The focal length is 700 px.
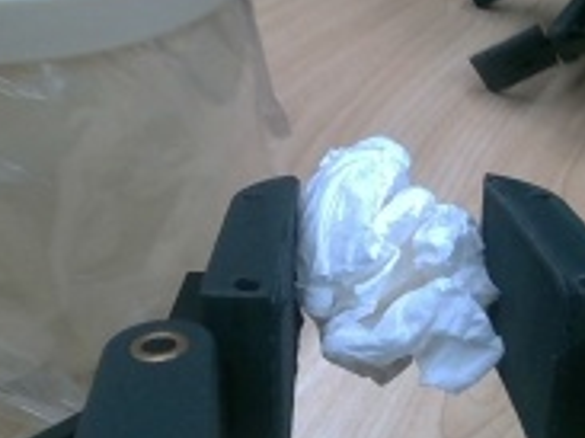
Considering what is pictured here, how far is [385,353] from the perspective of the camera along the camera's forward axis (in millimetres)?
92

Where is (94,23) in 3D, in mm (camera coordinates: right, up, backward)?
(-38, 38, -135)

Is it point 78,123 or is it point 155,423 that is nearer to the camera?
point 155,423

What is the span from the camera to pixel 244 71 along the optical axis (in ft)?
0.59

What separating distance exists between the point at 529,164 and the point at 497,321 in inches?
10.03

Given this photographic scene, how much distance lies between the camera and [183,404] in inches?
2.42

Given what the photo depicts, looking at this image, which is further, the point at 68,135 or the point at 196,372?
the point at 68,135

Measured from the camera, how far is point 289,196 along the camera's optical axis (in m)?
0.10

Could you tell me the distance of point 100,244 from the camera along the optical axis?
0.17 metres

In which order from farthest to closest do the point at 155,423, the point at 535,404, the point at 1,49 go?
the point at 1,49
the point at 535,404
the point at 155,423

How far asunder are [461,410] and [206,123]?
13.2 centimetres

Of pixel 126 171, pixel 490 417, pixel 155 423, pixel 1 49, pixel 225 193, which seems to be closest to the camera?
pixel 155 423

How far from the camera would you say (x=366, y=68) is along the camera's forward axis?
0.37 m

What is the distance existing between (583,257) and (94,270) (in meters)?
0.12

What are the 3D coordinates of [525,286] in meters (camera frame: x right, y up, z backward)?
(0.029, -0.008, -0.084)

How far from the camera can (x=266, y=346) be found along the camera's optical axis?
2.92 inches

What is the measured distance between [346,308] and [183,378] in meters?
0.03

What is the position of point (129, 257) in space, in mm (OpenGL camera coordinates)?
(-41, -10, -178)

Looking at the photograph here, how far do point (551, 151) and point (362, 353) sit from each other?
27.9 centimetres

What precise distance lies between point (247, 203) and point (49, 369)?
0.11 m

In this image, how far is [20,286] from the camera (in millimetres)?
160

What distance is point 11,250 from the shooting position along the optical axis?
0.15 metres

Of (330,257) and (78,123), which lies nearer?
(330,257)
